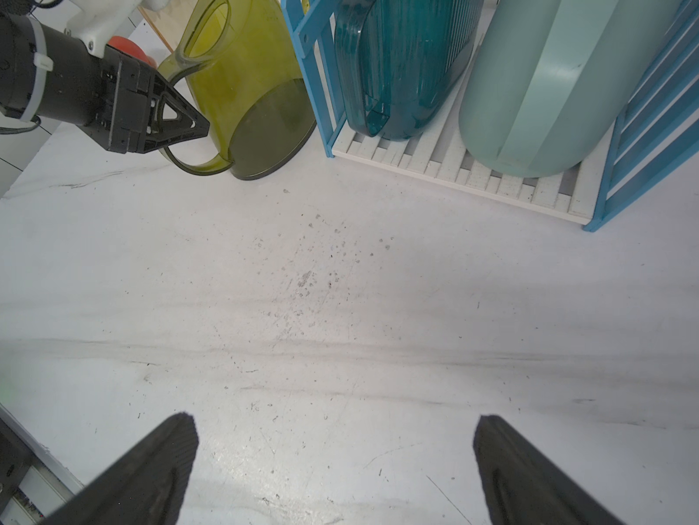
> Let me know whether the surface at (281,451) is farther from the camera than 0.5 m. Reply YES or NO.
NO
> how far between the surface at (119,283) and the surface at (434,167)
Round it.
0.41 m
> What is the distance between the camera and the surface at (119,283)? Round it.
0.36 m
> The surface at (271,336) — depth? Round it.
0.31 m
